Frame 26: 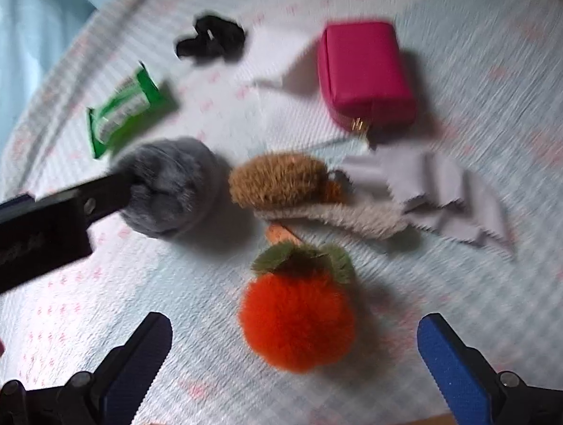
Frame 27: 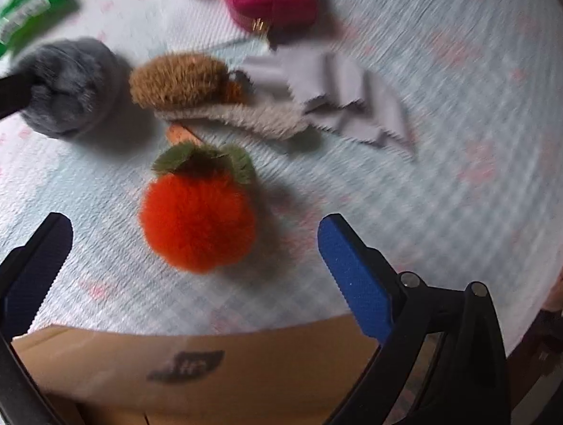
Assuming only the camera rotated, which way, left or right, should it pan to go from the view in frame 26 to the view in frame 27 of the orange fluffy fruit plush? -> right
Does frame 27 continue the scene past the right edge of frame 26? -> yes
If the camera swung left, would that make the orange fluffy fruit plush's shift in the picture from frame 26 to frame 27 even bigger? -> no
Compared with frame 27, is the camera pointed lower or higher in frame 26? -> higher
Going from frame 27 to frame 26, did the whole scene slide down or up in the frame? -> down
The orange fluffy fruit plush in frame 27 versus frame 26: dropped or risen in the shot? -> risen
